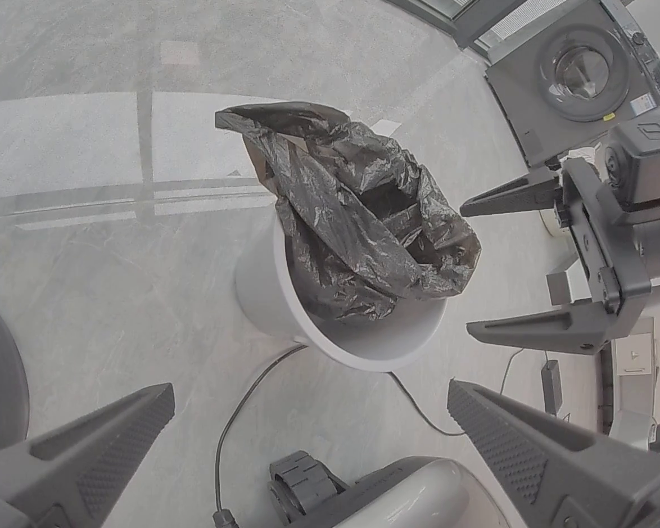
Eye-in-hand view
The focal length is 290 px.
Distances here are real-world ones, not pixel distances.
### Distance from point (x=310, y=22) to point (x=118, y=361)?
92.7 cm.

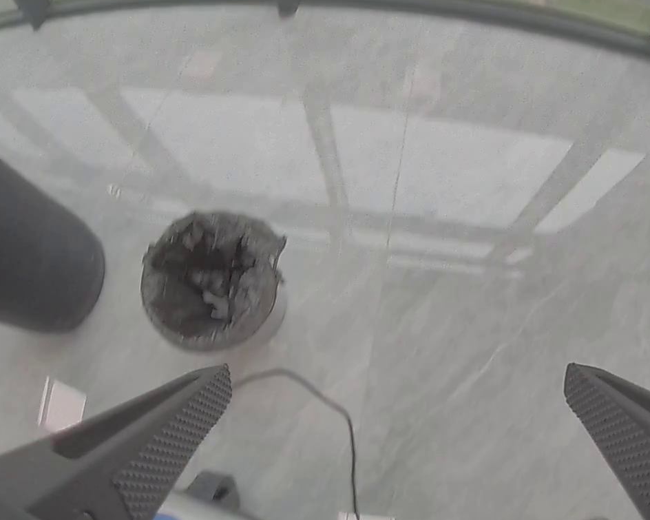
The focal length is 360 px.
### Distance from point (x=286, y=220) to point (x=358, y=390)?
42.5 cm.

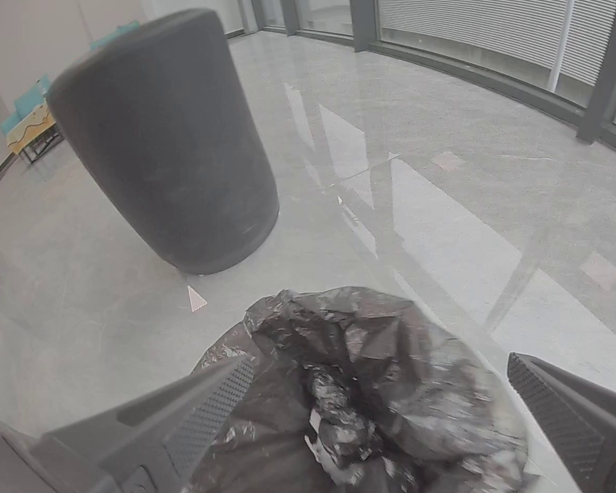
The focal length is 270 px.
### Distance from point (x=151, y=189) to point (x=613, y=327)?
81.0 cm.

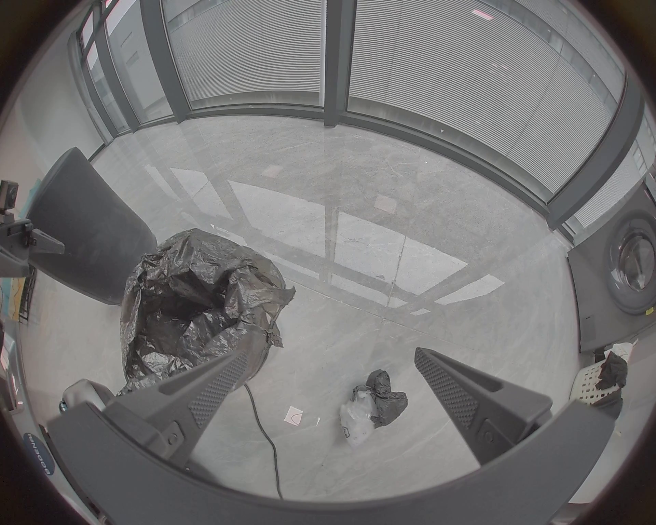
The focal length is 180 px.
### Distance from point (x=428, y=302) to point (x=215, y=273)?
47.7 cm.

